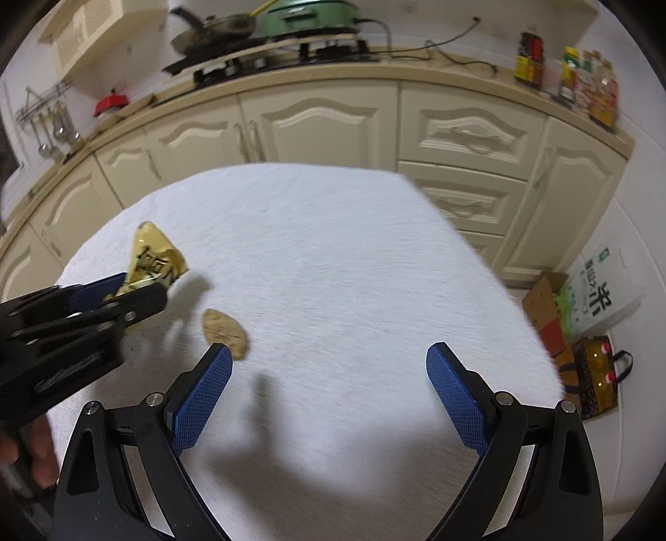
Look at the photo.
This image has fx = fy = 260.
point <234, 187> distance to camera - 0.25 m
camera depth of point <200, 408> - 0.08 m
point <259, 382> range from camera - 0.13 m
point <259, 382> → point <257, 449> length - 0.04 m
